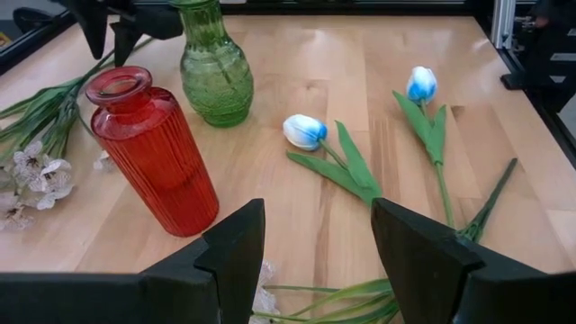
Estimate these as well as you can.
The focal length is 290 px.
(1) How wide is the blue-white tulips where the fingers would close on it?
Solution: 4.6 cm
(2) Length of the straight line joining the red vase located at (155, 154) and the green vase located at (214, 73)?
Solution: 12.8 cm
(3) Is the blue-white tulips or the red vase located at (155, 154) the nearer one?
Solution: The red vase
